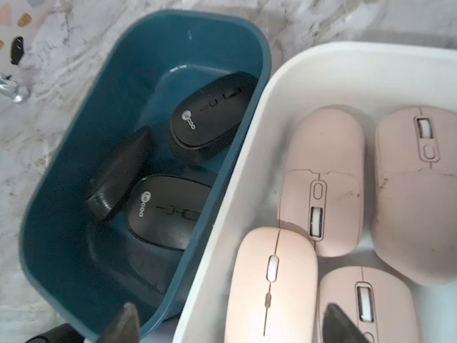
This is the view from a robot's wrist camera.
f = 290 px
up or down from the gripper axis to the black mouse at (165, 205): down
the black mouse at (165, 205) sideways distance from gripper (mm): 56 to the left
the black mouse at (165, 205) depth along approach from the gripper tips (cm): 13.4
